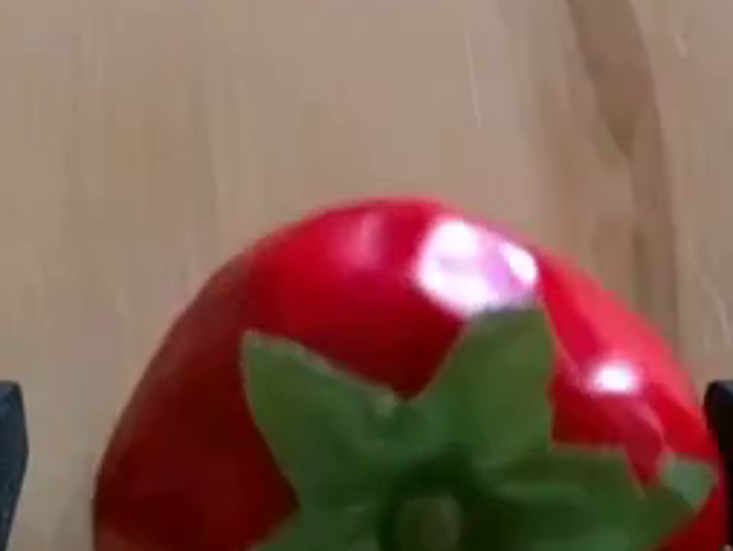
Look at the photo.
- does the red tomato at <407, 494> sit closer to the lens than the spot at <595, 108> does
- Yes.
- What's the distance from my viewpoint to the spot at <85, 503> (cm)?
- 13.8 centimeters.
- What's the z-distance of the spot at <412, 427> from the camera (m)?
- 0.081 meters.
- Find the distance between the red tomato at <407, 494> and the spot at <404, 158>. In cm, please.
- 8.4 centimeters.
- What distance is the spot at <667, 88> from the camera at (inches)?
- 6.4 inches.
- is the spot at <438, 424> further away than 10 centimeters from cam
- No.
